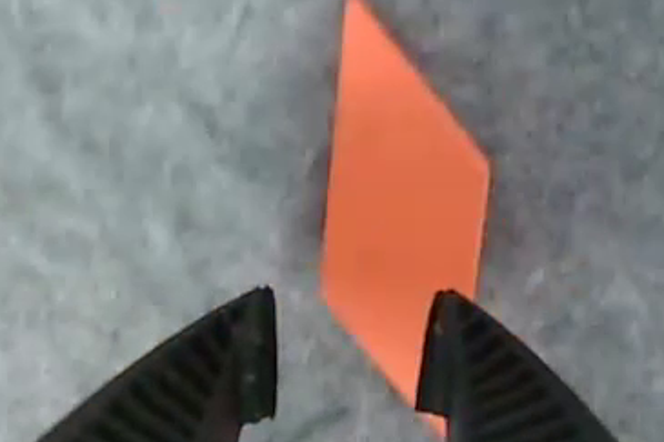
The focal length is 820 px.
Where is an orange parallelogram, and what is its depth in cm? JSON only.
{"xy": [404, 210], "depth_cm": 13.5}
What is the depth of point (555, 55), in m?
0.133
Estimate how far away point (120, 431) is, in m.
0.094
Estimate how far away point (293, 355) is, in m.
0.142
